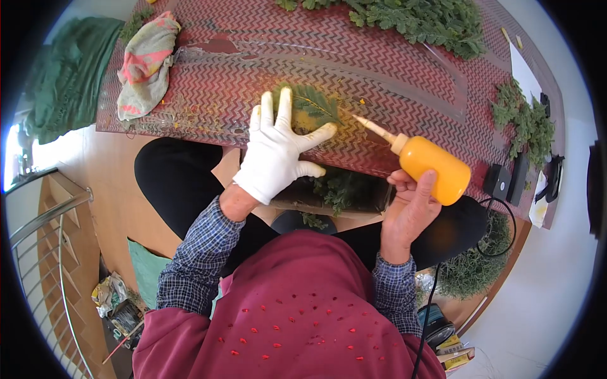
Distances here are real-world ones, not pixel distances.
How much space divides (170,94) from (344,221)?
752mm

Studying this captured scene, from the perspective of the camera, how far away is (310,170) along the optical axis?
30.3 cm

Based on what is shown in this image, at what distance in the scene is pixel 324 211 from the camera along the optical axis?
0.562 metres

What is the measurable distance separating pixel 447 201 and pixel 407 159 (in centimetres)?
8.0

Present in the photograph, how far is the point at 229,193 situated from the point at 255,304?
15.4 cm

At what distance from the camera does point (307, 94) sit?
0.968 ft

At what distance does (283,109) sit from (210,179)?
0.699 feet

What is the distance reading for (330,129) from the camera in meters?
0.281

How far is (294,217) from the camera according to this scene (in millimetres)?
799

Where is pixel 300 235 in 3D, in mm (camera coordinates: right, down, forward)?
(-10, 89, 376)

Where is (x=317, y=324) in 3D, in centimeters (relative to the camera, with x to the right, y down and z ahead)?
(1.6, 17.6, 21.1)

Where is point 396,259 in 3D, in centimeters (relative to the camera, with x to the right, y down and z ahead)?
(13.9, 10.6, 26.2)

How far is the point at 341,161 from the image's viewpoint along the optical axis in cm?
33.1

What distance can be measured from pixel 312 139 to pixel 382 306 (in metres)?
0.329

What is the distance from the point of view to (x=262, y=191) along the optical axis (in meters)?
0.248

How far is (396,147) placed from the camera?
0.237 metres

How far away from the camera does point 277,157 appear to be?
0.248 meters

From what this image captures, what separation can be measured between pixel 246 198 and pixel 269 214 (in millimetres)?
563
